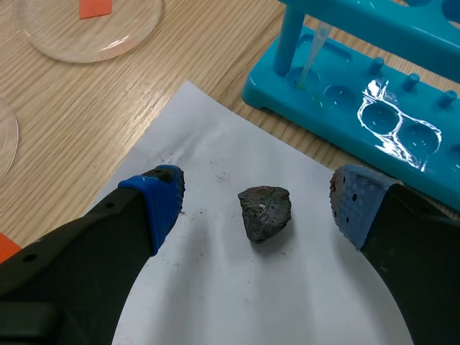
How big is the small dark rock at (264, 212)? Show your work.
Actual size ≈ 2.1 cm
Endpoints: (243, 217), (290, 207)
Size in the image = sqrt((290 - 243)^2 + (217 - 207)^2) = 48 px
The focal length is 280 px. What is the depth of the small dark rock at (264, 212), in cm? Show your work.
Depth = focal length * actual size / size in the image = 280 * 2.1 / 48 = 12.2 cm
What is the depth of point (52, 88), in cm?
16.5
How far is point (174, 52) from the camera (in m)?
0.176
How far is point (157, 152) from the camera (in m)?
0.143
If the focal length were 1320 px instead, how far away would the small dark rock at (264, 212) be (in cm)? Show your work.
Depth = focal length * actual size / size in the image = 1320 * 2.1 / 48 = 57.8 cm
